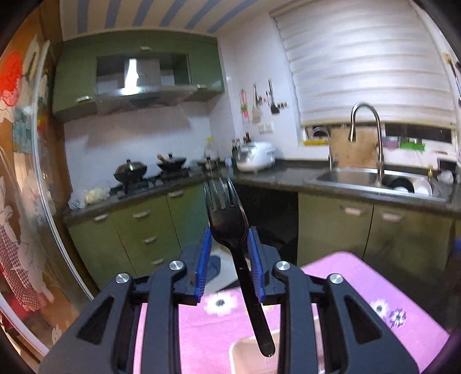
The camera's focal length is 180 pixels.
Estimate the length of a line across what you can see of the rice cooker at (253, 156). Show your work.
True size ≈ 30.1 cm
Edge pixels: (236, 156), (274, 156)
Size in pixels = 274 − 236 = 38 px
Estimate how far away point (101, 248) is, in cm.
105.0
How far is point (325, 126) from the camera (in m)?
1.191
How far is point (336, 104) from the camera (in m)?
1.049
